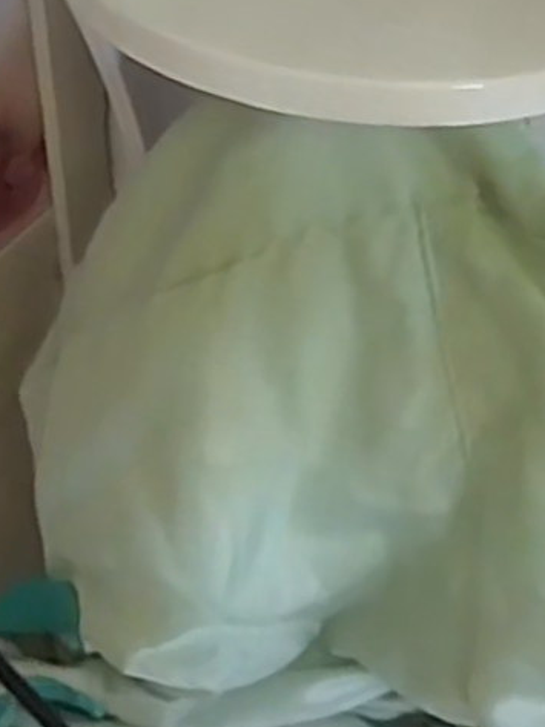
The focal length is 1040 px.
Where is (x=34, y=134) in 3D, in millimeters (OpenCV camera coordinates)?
(-145, -141, 633)

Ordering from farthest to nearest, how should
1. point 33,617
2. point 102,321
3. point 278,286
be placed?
point 33,617, point 102,321, point 278,286

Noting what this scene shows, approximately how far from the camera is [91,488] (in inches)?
19.87

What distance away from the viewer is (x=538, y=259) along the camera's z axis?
1.302ft

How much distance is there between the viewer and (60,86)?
0.621 meters

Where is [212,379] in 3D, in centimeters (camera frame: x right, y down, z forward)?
(-2.5, 0.6, 45.1)

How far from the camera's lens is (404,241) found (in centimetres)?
42.0

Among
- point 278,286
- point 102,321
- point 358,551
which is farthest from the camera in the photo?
point 358,551

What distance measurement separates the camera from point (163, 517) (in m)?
0.495

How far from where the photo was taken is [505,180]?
0.380 meters

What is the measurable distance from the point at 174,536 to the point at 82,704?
14.8 cm

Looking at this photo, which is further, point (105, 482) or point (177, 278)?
point (105, 482)

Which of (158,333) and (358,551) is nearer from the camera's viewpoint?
(158,333)

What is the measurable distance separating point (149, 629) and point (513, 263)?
0.872 feet

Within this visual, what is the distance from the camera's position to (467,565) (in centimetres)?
52.6

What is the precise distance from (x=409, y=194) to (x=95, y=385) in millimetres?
170

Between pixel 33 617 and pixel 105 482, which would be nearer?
pixel 105 482

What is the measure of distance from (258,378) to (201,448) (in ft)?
0.142

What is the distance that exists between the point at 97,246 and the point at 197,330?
81 millimetres

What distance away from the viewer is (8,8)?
56.7 centimetres

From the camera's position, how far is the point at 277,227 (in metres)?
0.413

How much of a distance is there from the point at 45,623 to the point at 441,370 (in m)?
0.340

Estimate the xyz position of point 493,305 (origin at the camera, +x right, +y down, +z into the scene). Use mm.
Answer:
(92, -24, 424)
